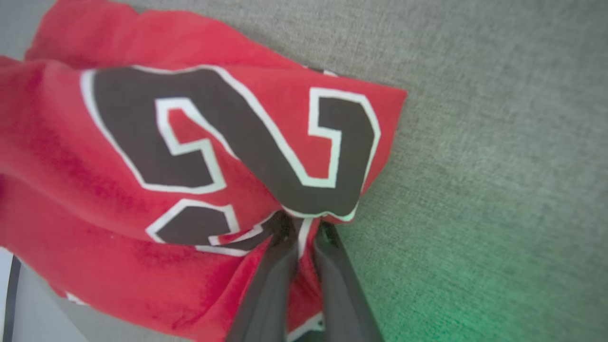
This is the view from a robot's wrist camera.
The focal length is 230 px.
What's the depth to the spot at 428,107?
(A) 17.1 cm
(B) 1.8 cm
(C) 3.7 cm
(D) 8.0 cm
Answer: D
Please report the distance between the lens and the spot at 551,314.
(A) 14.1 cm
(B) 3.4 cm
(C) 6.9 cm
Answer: C
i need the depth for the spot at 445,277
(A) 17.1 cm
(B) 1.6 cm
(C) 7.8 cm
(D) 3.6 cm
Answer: C
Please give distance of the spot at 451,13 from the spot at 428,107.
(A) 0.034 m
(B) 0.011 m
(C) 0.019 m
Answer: A
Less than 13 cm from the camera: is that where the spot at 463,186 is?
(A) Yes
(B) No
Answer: A
